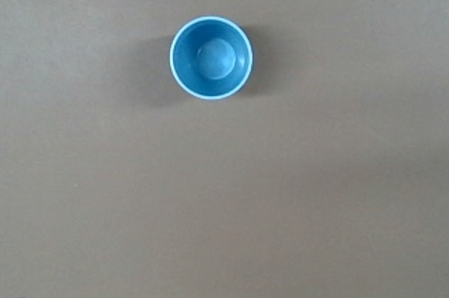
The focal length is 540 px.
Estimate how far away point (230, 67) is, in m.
0.60
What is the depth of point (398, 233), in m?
0.64
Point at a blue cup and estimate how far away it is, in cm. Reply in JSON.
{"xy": [209, 48], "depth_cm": 60.1}
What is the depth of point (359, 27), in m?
0.61
